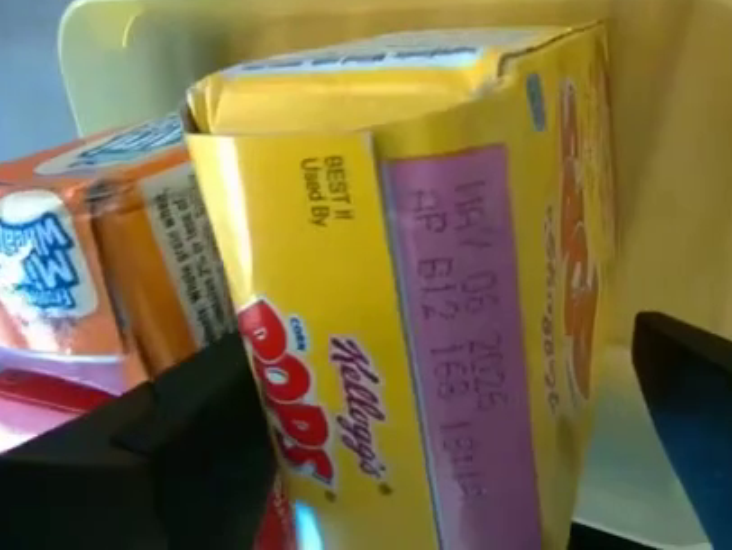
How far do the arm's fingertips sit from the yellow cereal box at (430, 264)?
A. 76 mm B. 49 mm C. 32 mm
B. 49 mm
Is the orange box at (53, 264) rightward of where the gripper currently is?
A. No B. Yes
A. No
